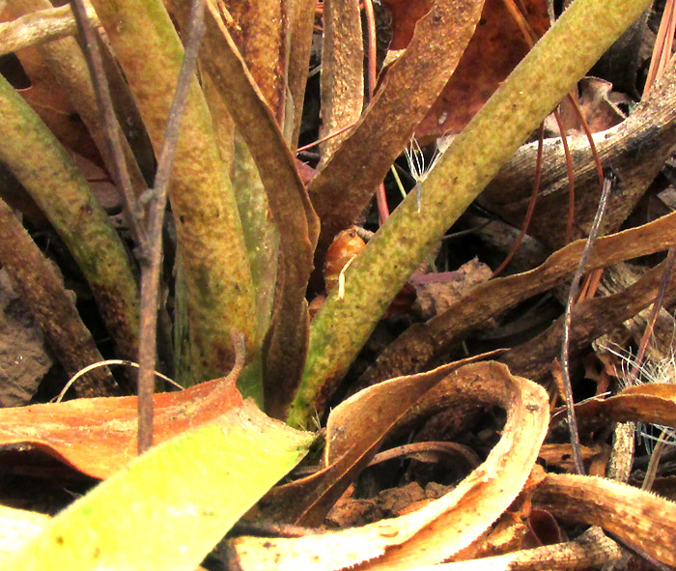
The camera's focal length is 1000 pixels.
How far does the twig at x=567, y=323 lie from the point of view of this shot? (Unit: cm) Answer in a sentence.
Answer:
From the viewpoint of this photo, the twig at x=567, y=323 is 16.9 cm away.
Length of the straight line joining the surface at x=282, y=321 and the twig at x=567, y=323? (Unit: cm) Answer in a sentence.
Answer:
The straight-line distance between the surface at x=282, y=321 and the twig at x=567, y=323 is 4.9 cm.
Is the gap between the camera and the brown leaf fragment at x=447, y=287 smaller than 30 cm? Write 1 for yes and 0 for no.
Answer:
1
For this image, determine the depth of the surface at x=23, y=416. (Unit: cm) Answer in a sentence.
Answer:
The surface at x=23, y=416 has a depth from the camera of 14.2 cm.
Estimate how far from the lens the surface at x=324, y=478 is. (Unit: cm) Answer in a sentence.
Answer:
The range from the camera to the surface at x=324, y=478 is 15.1 cm.
For this image, determine the depth of the surface at x=282, y=321. (Unit: cm) Answer in a sentence.
Answer:
In camera coordinates, the surface at x=282, y=321 has a depth of 15.9 cm.
Depth to the surface at x=426, y=413, please. (Unit: cm) Answer in a sentence.
Answer:
Along the camera's viewing axis, the surface at x=426, y=413 is 17.8 cm out.
